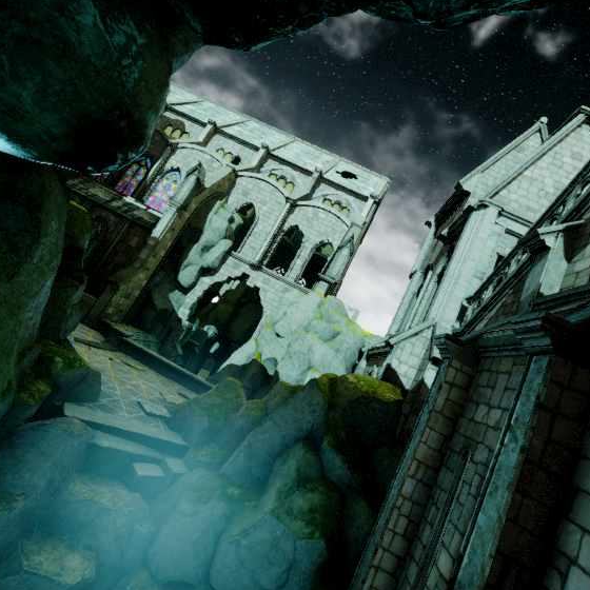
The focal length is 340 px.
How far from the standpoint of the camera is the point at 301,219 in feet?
92.4

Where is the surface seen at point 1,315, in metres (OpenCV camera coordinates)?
(-5.64, 0.38, 6.81)

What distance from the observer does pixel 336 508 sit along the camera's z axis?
7831mm

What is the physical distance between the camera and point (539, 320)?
13.5 ft

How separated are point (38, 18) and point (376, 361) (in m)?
15.4

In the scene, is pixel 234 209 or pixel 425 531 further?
pixel 234 209

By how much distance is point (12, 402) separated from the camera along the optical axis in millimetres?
7506

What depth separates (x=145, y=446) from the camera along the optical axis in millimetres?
10310

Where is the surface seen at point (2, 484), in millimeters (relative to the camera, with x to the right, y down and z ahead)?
(-6015, 3883, 7451)

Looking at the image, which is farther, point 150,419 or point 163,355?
point 163,355

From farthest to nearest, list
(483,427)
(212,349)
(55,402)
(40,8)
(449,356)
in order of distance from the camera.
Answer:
(212,349)
(55,402)
(449,356)
(483,427)
(40,8)

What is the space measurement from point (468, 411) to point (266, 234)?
23421mm

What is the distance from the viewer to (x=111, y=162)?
247 inches

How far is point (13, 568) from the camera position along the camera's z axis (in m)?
6.88

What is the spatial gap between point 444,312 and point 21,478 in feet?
41.1

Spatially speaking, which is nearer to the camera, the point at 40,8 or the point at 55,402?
the point at 40,8

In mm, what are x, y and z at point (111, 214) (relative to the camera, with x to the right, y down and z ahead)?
(-13110, -5826, 24568)

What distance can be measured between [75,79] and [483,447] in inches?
338

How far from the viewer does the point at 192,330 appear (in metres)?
28.2

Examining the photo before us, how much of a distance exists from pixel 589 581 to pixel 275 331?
1793 centimetres

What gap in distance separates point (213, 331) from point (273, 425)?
31412 mm

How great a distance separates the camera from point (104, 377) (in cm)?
1368

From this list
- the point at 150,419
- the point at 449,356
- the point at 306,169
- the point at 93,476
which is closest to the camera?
the point at 449,356
